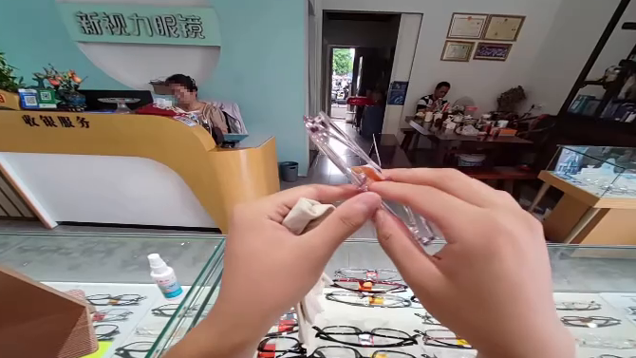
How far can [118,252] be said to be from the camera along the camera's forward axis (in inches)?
36.20

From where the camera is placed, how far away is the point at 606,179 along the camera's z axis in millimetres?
1939

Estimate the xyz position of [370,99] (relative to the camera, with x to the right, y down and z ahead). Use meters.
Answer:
(1.042, -1.988, 6.301)

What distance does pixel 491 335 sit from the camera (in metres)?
0.128

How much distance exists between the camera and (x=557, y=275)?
798 millimetres

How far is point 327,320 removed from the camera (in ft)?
2.063

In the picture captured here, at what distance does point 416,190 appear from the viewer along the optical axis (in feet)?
0.563

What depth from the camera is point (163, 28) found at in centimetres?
296.6

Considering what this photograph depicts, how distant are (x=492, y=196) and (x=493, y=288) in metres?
0.065

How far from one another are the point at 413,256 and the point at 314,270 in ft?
0.195

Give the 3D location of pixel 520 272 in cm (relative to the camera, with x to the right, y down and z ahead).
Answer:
(9.6, 5.8, 12.7)

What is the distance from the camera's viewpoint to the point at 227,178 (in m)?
2.056

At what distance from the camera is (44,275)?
83.4cm

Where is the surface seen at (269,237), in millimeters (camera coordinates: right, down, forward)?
(-29, 46, 173)
